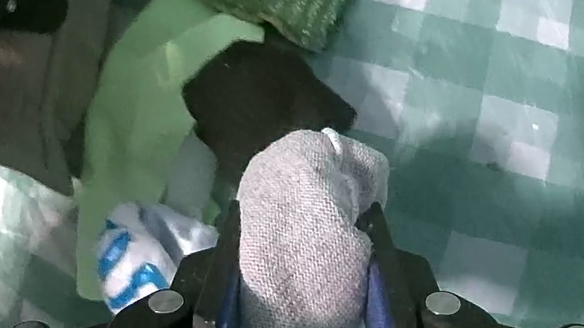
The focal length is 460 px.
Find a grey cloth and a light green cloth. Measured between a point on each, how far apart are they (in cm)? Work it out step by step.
Grey cloth: pixel (305, 191), depth ~ 9.7 cm
Light green cloth: pixel (139, 121), depth ~ 21.3 cm
Offset across the image ~ 8.1 cm
Depth offset = 21.3 - 9.7 = 11.6 cm
Distance = sqrt(offset across the image**2 + depth offset**2) = sqrt(8.1**2 + 11.6**2) = 14.1 cm
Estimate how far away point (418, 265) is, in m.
0.09
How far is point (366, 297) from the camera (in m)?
0.09
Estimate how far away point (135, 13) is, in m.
0.24
